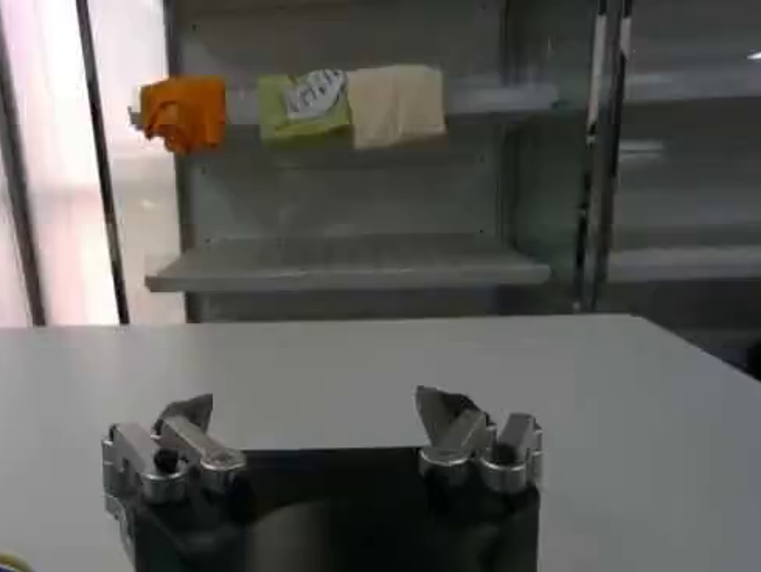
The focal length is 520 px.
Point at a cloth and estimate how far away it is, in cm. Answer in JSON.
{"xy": [395, 92], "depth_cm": 105.7}
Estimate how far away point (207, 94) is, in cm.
109.0
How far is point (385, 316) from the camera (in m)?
1.53
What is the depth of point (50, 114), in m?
1.76
